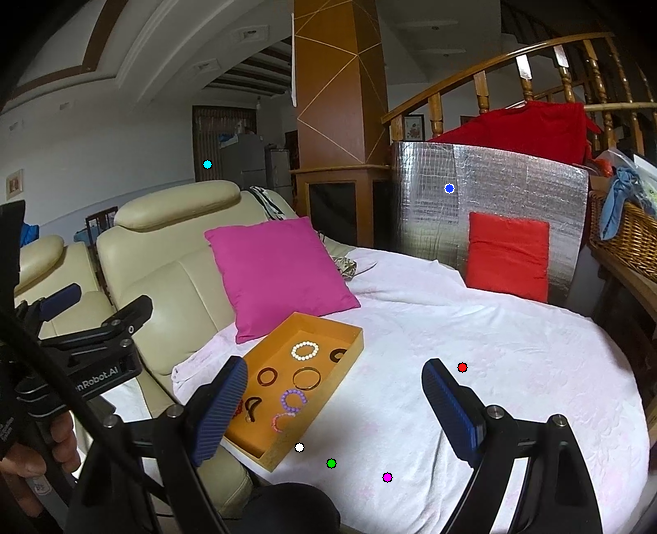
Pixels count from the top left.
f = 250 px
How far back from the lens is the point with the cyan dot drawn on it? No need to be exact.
about 372 centimetres

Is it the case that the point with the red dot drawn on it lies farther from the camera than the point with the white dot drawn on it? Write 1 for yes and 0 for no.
1

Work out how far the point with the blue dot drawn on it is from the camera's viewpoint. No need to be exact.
about 104 centimetres

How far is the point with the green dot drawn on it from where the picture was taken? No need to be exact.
about 35 centimetres

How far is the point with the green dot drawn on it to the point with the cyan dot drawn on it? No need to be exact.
about 477 centimetres

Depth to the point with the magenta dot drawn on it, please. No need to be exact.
about 31 centimetres

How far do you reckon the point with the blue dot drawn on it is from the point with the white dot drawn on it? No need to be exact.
about 118 centimetres

